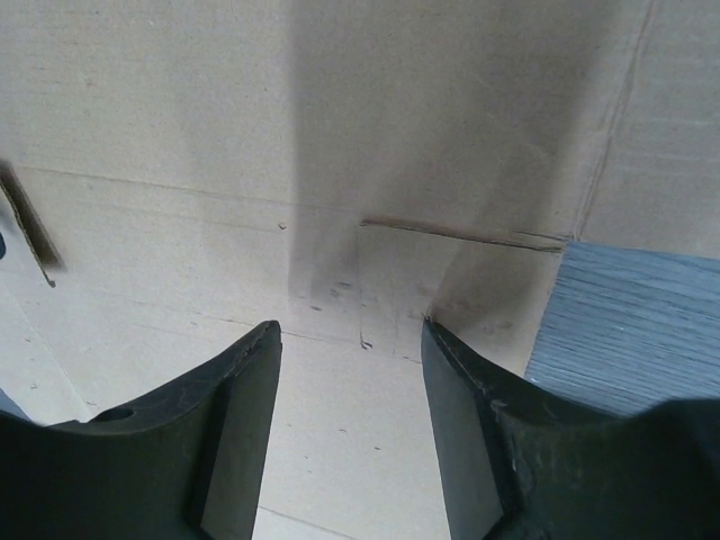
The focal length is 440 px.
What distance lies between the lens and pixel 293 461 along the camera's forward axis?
0.801 feet

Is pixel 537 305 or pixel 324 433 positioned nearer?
pixel 537 305

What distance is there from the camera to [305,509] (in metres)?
0.280

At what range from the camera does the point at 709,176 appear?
0.320 feet

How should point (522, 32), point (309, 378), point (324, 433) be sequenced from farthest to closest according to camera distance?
point (324, 433)
point (309, 378)
point (522, 32)

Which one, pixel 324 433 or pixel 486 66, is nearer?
pixel 486 66

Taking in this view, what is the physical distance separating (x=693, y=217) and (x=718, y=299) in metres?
0.027

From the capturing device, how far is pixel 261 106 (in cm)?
12.0

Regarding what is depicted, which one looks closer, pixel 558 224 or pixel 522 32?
pixel 522 32

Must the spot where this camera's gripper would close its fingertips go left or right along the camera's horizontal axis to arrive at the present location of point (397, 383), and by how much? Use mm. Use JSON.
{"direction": "right", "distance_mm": 19}

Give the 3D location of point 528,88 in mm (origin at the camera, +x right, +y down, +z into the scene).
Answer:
(39, -42, 98)

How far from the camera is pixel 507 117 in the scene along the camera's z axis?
10.3 centimetres

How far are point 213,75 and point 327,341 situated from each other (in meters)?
0.100

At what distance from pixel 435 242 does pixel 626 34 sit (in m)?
0.065

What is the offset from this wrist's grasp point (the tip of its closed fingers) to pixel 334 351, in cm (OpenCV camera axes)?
(-0.5, 1.2, 2.4)

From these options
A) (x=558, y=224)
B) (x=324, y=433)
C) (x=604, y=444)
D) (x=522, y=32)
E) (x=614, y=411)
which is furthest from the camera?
(x=324, y=433)

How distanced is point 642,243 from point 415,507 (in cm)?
18.3

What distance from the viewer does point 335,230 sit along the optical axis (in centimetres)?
13.8

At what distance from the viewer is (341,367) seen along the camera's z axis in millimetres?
179

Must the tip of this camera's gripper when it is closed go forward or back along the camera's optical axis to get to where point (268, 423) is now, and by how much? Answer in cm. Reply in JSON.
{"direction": "back", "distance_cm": 2.1}

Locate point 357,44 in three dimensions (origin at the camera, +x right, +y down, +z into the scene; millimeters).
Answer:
(1, -54, 103)

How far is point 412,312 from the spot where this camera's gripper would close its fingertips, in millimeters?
22

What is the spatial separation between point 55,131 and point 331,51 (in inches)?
4.17

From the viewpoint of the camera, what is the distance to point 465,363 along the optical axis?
0.332 ft

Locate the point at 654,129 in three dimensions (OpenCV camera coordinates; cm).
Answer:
(6.5, -3.2, 9.5)

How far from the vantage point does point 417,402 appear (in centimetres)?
17.7

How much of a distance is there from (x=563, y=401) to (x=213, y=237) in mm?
122
